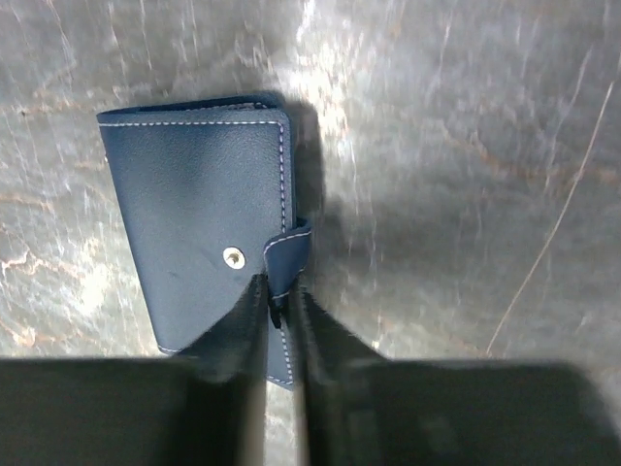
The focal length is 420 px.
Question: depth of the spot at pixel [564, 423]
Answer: 3.2 centimetres

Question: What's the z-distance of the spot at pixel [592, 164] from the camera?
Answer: 10.8 centimetres

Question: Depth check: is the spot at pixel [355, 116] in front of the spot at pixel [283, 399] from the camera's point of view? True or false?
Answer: false

